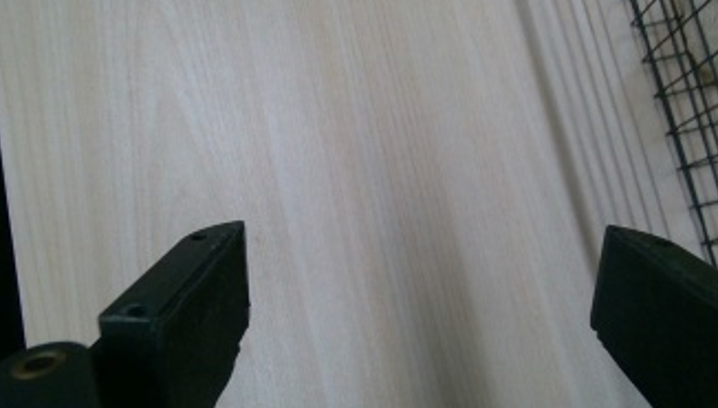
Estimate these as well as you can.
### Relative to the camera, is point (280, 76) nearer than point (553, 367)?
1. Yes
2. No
2

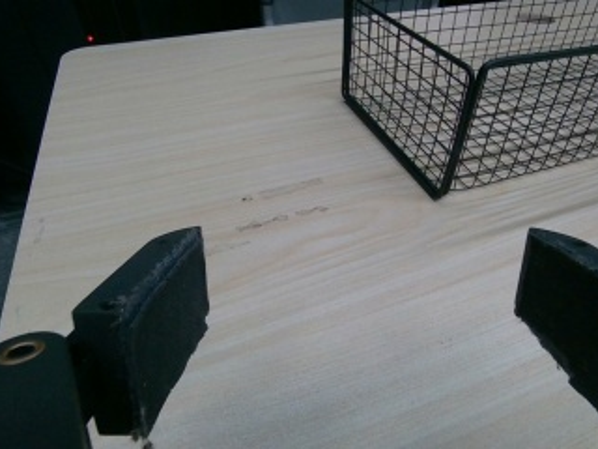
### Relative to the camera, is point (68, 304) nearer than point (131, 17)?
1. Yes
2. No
1

